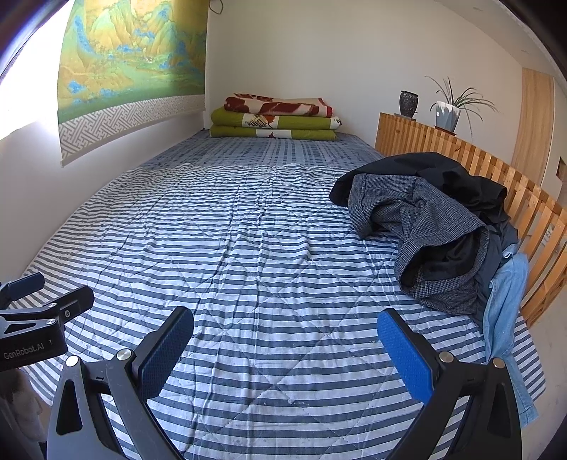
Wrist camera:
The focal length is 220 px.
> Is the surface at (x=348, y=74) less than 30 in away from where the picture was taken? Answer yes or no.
no
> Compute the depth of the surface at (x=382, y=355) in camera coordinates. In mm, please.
about 247 mm
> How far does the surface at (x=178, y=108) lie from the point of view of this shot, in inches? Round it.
about 42 in
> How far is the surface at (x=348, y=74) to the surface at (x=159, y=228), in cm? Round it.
about 164 cm
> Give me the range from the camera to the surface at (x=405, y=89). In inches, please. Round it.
about 48 in
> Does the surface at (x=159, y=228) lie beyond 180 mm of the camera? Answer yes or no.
yes
